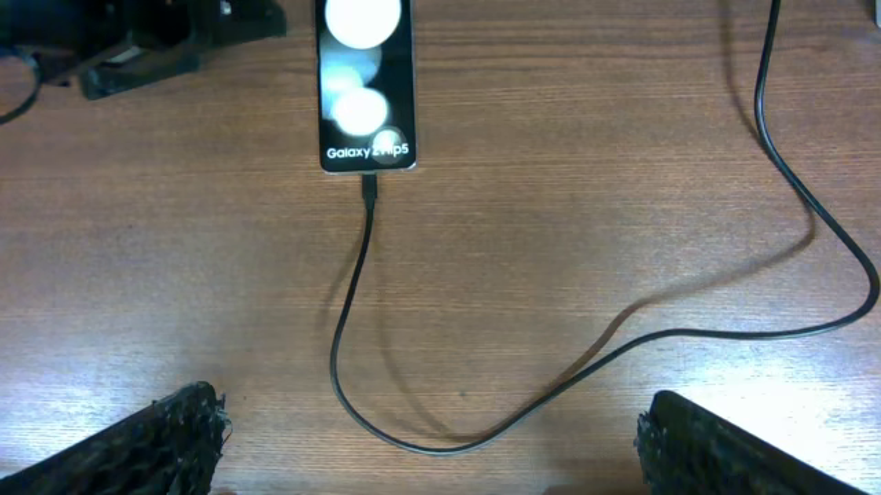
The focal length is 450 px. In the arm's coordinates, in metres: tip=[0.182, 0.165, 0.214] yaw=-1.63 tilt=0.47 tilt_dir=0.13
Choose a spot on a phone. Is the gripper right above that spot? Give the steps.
Phone: at (362, 26)
Spot straight below the gripper: (467, 305)
Error right in the image ≈ -0.078 m
Error up in the image ≈ 0.204 m
Image right, in the arm's axes = (cos(yaw), sin(yaw)) = (cos(-1.63), sin(-1.63)) = (-0.059, -0.998)
Image up, in the arm's axes = (-sin(yaw), cos(yaw)) = (0.998, -0.059)
Move = error right × image right + error up × image up = -0.078 × (-0.059, -0.998) + 0.204 × (0.998, -0.059) = (0.208, 0.066) m
Goal = tip + move = (0.182, 0.165) + (0.208, 0.066) = (0.390, 0.231) m
Distance to move = √(0.208² + 0.066²) = 0.218 m
Lined up (within 0.02 m)? 0.218 ≥ 0.02, so no
